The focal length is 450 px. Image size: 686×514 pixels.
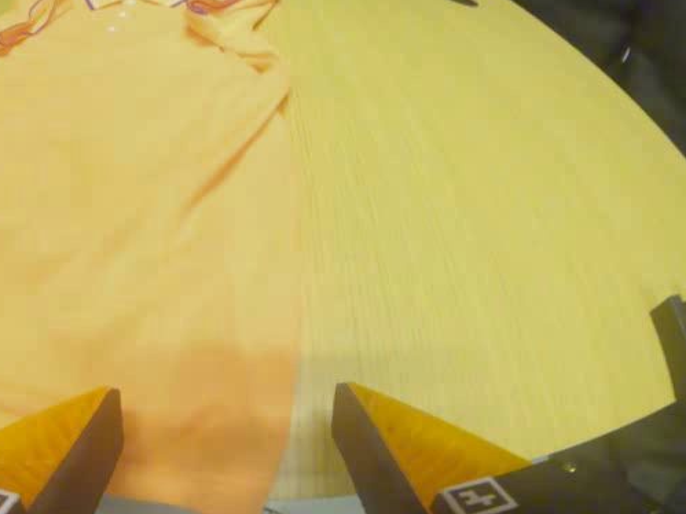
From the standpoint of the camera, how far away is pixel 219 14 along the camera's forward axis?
1.166 feet

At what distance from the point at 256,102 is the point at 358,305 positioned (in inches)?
7.18

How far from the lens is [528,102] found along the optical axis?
370 mm

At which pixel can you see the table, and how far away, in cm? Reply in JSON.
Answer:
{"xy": [513, 224], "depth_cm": 26.4}

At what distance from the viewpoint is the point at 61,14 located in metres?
0.344

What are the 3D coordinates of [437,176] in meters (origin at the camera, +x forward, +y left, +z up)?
(0.278, -0.063, 0.057)

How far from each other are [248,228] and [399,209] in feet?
0.290

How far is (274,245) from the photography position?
0.726ft

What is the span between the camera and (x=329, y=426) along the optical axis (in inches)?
6.78

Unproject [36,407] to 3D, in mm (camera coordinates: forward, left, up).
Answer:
(141, 121, -78)

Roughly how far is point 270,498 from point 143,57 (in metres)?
0.369

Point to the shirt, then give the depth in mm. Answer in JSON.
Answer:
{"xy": [59, 224], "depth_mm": 197}

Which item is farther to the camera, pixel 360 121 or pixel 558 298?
pixel 360 121

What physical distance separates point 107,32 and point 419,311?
0.398 m

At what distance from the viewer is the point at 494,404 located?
191 mm

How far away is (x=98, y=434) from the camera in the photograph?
4.33 inches

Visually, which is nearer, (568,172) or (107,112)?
(107,112)

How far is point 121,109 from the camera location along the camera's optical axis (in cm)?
26.3

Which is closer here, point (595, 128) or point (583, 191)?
point (583, 191)
